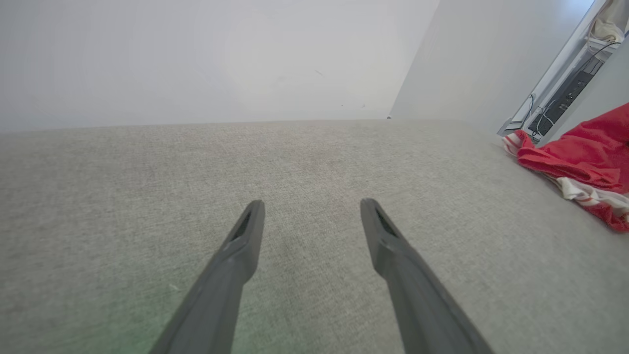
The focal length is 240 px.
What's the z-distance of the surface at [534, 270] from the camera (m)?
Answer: 0.154
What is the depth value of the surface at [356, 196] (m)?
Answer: 0.168
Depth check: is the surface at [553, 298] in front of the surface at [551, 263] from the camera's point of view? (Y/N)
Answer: Y.
